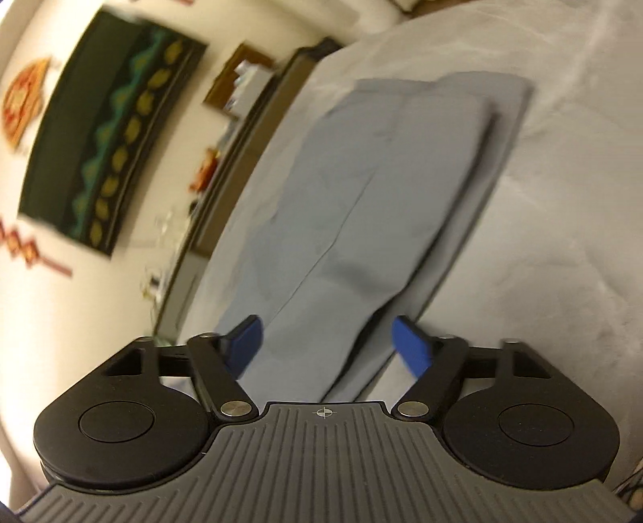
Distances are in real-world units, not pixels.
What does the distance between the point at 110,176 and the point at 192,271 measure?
78.8 cm

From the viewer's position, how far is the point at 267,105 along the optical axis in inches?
52.97

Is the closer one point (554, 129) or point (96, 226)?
point (554, 129)

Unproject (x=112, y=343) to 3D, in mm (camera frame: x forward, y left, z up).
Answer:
(1809, 1677, -662)

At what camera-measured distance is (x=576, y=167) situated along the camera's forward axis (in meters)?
0.108

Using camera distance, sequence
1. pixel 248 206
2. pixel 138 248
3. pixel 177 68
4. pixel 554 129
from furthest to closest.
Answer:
pixel 138 248, pixel 177 68, pixel 248 206, pixel 554 129

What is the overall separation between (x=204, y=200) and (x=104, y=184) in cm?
70.6

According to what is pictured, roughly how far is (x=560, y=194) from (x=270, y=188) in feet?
1.470

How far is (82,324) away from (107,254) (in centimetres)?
70.1

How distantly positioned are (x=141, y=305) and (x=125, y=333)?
1.018ft

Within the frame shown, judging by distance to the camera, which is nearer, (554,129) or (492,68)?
(554,129)

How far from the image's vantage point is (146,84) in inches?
49.46

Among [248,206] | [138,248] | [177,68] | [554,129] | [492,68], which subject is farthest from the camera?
[138,248]

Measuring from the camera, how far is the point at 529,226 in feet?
0.416

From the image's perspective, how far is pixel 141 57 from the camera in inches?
46.14

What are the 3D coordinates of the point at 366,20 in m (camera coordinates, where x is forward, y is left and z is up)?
(1.325, -0.225, 1.386)

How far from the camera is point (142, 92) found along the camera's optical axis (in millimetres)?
1265

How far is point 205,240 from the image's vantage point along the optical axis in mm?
1491

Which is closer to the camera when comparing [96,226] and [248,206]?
[248,206]

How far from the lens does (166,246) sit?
1754 mm

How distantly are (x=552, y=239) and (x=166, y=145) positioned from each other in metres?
1.912

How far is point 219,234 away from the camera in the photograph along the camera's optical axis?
150.0cm

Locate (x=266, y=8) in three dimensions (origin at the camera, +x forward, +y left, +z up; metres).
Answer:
(1.400, 0.403, 1.624)
